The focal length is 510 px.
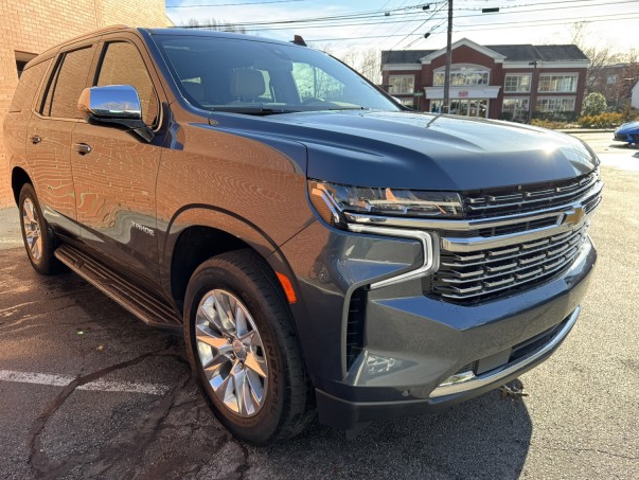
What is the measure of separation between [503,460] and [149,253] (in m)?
2.11

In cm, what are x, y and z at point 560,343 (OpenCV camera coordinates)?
(120, 52, 255)

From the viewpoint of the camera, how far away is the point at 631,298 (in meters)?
4.37

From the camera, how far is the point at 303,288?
194 cm

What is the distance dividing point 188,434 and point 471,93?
57507mm

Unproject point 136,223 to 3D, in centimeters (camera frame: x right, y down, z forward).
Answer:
(-106, -10, 294)

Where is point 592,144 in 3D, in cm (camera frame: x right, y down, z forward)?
(1209, -422, 2259)

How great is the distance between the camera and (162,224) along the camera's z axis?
269 centimetres

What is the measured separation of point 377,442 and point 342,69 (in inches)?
112

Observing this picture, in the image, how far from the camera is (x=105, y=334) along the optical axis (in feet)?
12.4

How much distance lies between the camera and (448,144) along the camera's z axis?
2086 mm

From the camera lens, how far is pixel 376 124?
245 centimetres

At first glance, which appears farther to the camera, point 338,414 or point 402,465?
point 402,465

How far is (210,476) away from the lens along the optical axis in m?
2.27

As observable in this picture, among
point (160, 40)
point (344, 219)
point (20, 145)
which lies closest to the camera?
point (344, 219)

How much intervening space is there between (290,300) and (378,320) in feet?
1.23

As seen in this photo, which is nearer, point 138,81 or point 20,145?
point 138,81

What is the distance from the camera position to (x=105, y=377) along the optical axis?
313cm

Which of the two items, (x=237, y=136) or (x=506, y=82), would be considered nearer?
(x=237, y=136)

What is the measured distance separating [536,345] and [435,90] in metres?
54.4

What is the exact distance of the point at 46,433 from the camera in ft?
8.45

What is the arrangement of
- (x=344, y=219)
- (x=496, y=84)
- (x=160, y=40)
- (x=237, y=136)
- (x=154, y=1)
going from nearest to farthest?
(x=344, y=219), (x=237, y=136), (x=160, y=40), (x=154, y=1), (x=496, y=84)

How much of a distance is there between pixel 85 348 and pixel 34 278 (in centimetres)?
199
